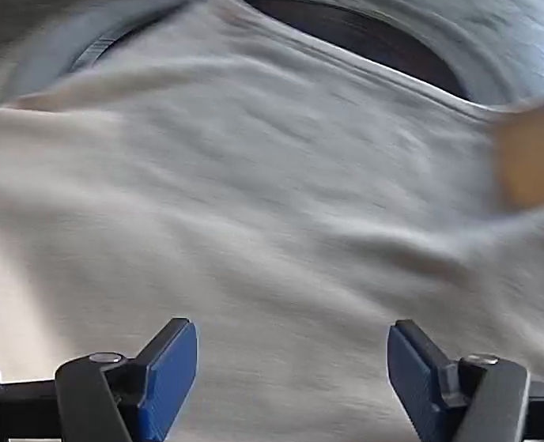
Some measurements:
Taking depth into account, the surface at [167, 17] and the surface at [316, 155] are 17.1 centimeters apart.
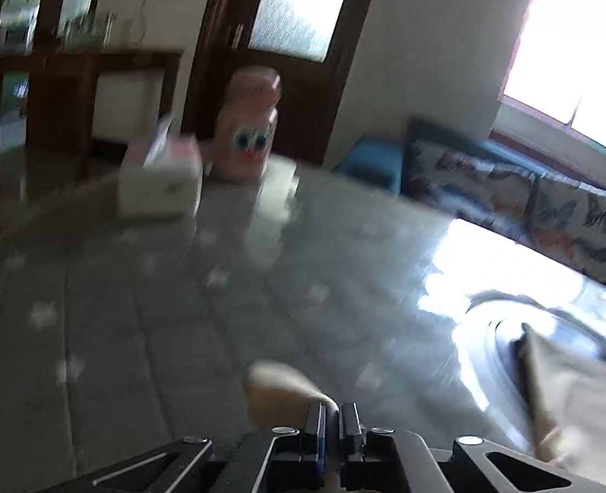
Taking depth into account, the surface at [139, 428] and the surface at [405, 158] are 178.7 centimeters apart.
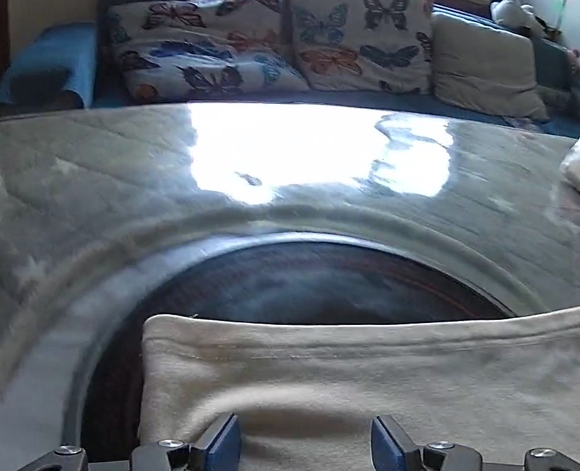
Taking depth into account, the surface at [224, 68] and the surface at [342, 228] are 124.4 centimeters apart.
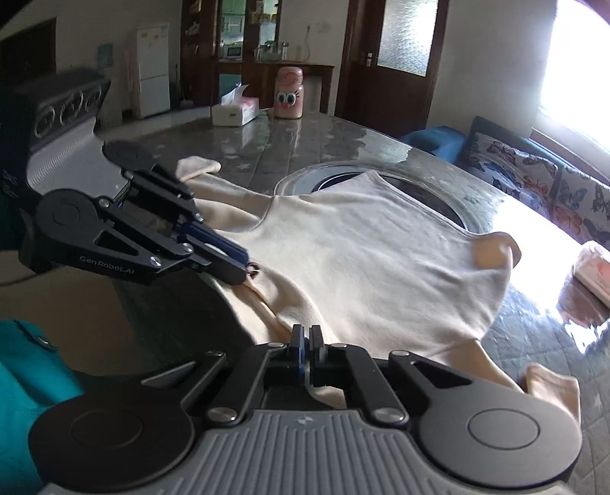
Taking depth into account, the surface at [397, 233] and the surface at [447, 122] are 189.5 centimeters apart.
